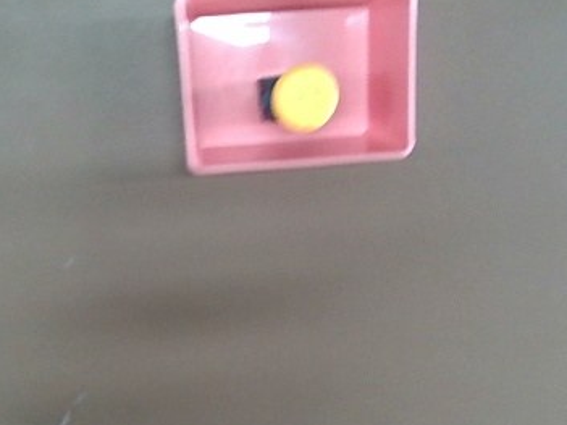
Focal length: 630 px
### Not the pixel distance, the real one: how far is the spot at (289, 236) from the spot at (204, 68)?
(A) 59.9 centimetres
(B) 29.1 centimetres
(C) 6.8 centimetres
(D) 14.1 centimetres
D

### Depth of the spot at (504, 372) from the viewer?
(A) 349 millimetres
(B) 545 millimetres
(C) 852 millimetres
B

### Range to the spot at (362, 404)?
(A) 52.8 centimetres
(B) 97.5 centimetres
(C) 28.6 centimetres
A

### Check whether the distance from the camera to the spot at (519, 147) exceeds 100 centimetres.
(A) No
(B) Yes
A

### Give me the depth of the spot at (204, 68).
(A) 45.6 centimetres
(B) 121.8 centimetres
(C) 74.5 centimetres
A

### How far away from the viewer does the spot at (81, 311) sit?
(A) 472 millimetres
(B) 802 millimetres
A

